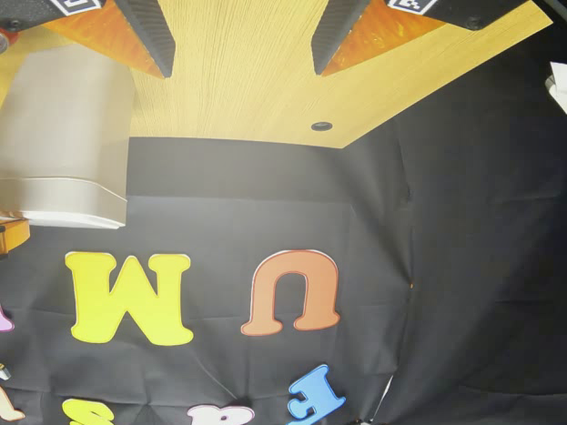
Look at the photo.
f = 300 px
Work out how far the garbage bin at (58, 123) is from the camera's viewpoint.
About 25.4 centimetres.

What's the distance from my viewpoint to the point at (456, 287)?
About 85.9 centimetres.

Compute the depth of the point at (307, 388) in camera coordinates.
About 90.3 centimetres.

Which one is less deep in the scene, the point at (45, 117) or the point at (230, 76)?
The point at (45, 117).

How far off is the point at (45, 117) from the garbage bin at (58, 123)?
About 2.6 centimetres.

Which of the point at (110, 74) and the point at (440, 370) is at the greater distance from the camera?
The point at (440, 370).

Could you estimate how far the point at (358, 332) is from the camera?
About 95.1 centimetres.

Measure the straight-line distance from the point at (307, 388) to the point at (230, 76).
About 112.5 centimetres.

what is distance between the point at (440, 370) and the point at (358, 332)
About 43.0 centimetres.

